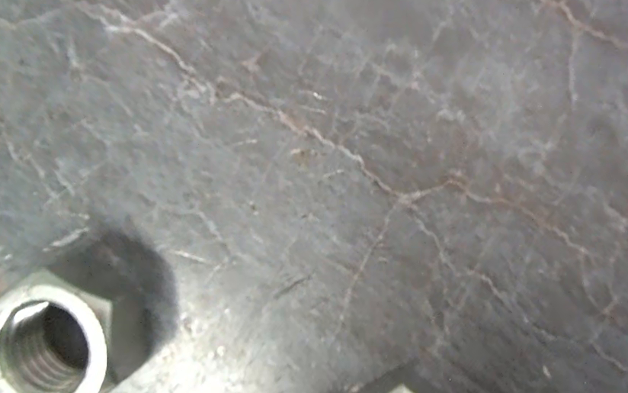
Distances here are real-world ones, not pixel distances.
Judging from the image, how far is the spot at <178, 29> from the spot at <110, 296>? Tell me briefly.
Just about 1.9 inches.
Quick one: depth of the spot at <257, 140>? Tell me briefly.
I'd say 4.0 inches.
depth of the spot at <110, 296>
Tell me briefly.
Around 3.9 inches.
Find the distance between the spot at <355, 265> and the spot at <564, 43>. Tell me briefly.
I get 2.2 inches.
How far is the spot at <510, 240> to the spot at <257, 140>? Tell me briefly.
About 2.0 inches, straight-line.
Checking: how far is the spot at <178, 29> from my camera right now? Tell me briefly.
Close to 4.0 inches.
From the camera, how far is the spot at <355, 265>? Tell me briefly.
The spot at <355, 265> sits about 3.9 inches away.
